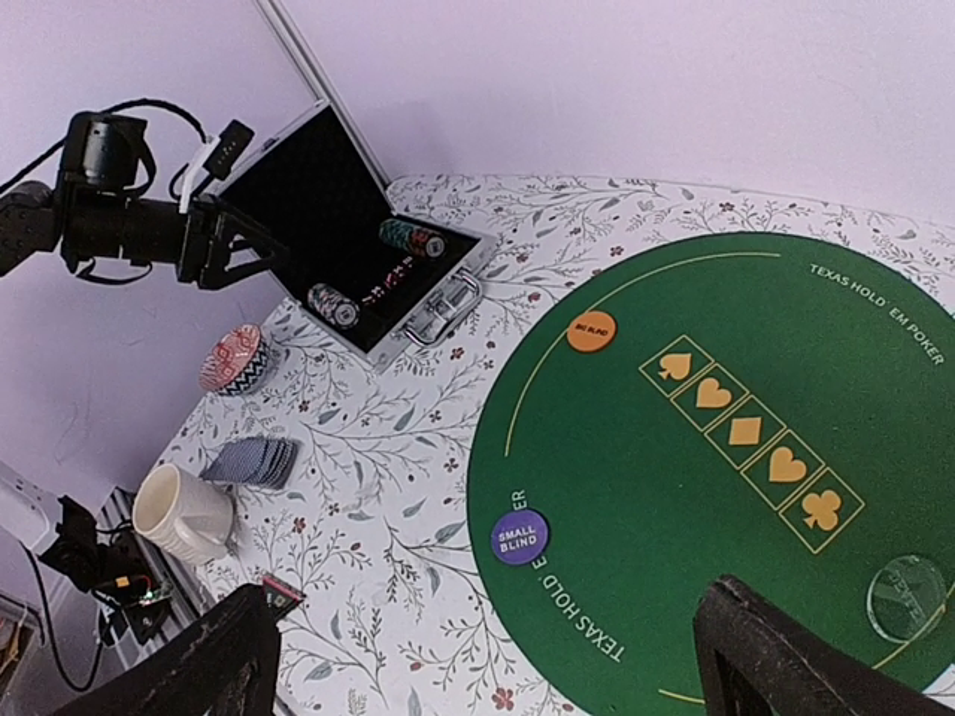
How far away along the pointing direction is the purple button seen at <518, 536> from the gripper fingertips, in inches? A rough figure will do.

9 in.

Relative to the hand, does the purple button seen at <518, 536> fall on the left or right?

Right.

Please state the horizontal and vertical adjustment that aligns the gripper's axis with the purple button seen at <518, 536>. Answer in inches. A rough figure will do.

1 in to the right; 8 in down.

